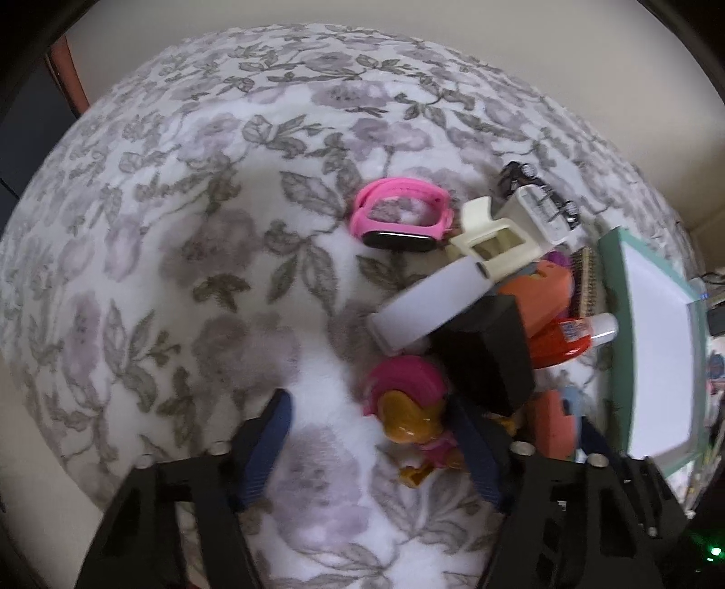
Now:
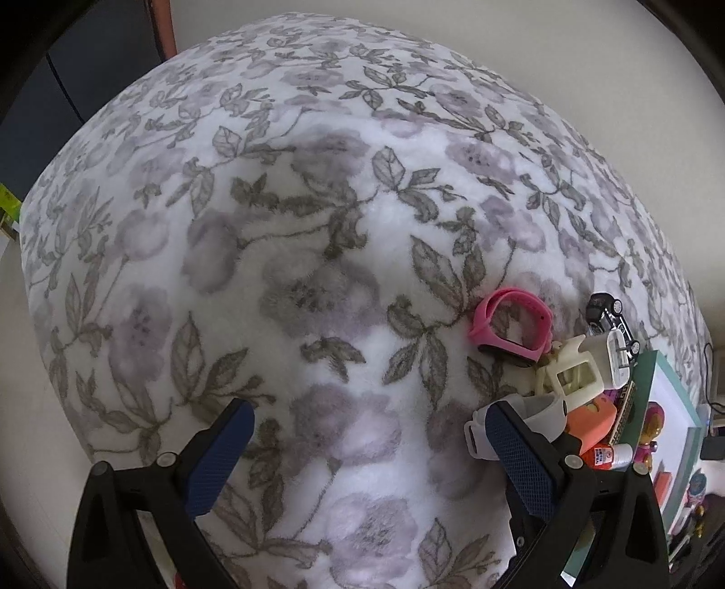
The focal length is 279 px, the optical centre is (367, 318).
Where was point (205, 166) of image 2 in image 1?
[115, 186]
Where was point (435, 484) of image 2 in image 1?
[360, 401]
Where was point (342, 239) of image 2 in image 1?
[219, 196]
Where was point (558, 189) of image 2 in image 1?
[439, 97]
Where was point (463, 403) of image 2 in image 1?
[363, 302]
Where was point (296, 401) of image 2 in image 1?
[195, 342]
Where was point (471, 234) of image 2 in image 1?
[341, 153]
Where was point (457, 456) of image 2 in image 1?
[375, 363]
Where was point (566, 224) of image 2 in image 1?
[455, 122]
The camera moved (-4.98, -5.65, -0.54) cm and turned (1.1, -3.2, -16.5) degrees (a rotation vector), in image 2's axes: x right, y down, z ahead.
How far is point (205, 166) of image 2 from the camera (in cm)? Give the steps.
In image 1: (115, 186)
Lens distortion: too large to triangulate
Depth ≈ 17.6 cm
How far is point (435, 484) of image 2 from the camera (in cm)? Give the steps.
In image 1: (360, 401)
Lens distortion: too large to triangulate
Depth ≈ 14.4 cm
